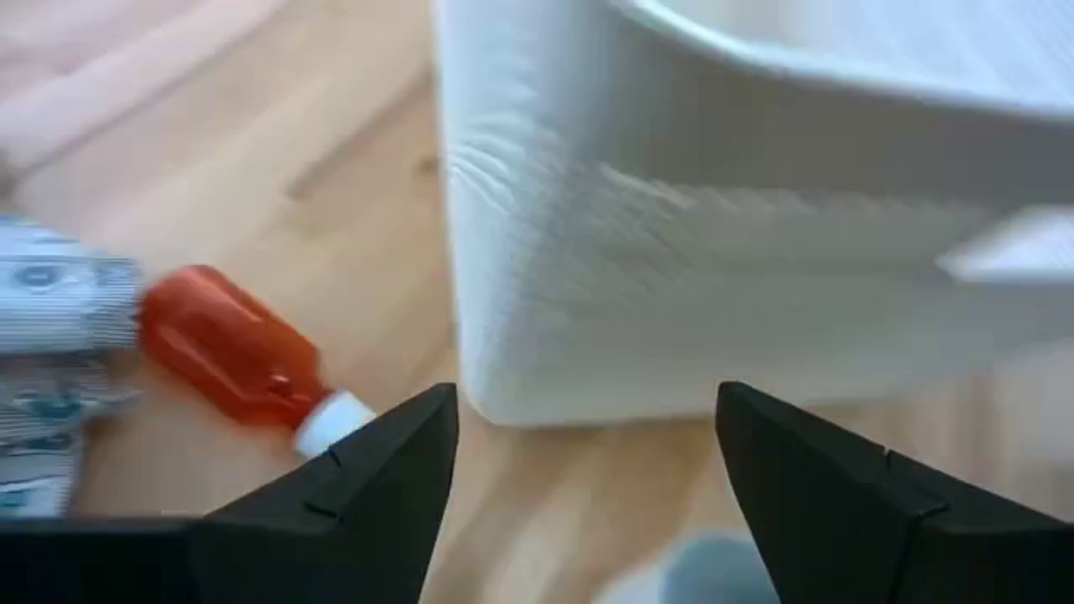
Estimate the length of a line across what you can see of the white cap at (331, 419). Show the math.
Physical size ≈ 2.8 cm
Opposite edges: (296, 442), (359, 402)
Apparent size = √((359 - 296)² + (442 - 402)²) = 75 px
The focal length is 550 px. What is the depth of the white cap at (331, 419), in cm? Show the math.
Distance = focal length · physical size / apparent size = 550 · 2.8 / 75 = 20.5 cm
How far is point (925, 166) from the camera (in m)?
0.106
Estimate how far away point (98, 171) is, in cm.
27.1
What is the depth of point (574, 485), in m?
0.250
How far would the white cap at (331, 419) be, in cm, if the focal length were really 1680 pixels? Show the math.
Distance = focal length · physical size / apparent size = 1680 · 2.8 / 75 = 62.7 cm
